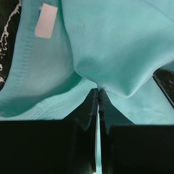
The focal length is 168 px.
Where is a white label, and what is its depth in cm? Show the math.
Position in the image: (46, 20)
Endpoints: (42, 37), (50, 5)
Size in pixels = √((50 - 42)² + (37 - 5)²) = 33 px
Physical size ≈ 2.7 cm
Distance from the camera = focal length × physical size / size in pixels = 168 × 2.7 / 33 = 13.7 cm
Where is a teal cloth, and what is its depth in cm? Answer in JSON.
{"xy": [126, 53], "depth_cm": 17.2}
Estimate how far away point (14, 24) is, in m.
0.13
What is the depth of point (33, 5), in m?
0.13
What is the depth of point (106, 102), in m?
0.11
